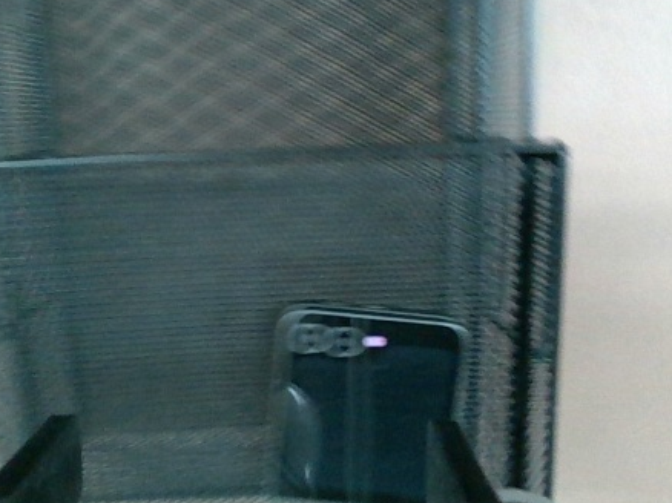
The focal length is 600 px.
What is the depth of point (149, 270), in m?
0.36
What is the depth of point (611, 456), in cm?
39.9
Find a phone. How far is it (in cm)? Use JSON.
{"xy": [372, 373], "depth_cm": 23.1}
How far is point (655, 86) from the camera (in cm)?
35.6
